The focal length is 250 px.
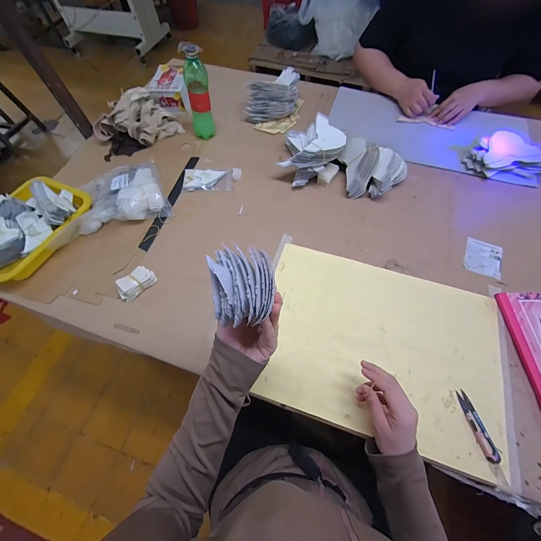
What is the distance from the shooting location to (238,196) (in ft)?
2.06

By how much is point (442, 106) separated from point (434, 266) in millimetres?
516

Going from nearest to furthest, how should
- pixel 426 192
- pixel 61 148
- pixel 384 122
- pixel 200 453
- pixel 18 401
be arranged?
pixel 200 453, pixel 426 192, pixel 384 122, pixel 18 401, pixel 61 148

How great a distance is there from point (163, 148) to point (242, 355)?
2.108 ft

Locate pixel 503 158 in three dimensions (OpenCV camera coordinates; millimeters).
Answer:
(594, -285, 635)

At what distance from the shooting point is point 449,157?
674mm

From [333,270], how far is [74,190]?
62.3 cm

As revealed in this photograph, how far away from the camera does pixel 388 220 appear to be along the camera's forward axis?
1.973 ft

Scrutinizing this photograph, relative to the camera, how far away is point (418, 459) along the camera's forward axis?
0.35m

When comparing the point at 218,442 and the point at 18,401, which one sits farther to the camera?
the point at 18,401

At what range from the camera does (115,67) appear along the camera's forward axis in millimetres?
1959

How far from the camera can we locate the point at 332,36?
1.84 m

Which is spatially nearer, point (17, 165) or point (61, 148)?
point (17, 165)

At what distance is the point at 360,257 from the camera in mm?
546

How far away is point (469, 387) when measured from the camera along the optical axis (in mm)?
426

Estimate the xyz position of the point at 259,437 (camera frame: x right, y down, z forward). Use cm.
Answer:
(-2.5, 37.6, 56.1)

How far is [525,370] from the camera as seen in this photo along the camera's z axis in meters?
0.43

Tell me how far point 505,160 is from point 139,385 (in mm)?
1451

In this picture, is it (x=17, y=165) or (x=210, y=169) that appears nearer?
(x=210, y=169)

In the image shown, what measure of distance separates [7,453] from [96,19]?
9.132 ft

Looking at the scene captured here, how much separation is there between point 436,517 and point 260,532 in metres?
0.29

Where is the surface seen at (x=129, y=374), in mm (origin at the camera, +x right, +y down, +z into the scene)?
(-608, 448, 1077)

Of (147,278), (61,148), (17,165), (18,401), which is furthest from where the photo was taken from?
(61,148)
